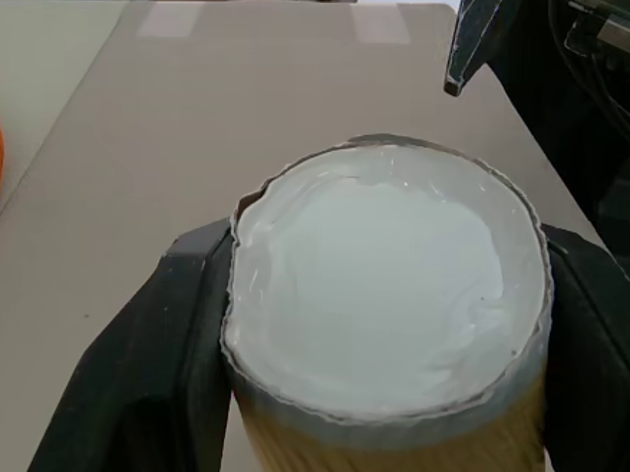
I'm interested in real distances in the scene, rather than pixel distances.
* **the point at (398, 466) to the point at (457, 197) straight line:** 40 mm
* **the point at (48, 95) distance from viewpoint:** 455 mm
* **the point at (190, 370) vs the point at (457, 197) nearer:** the point at (190, 370)
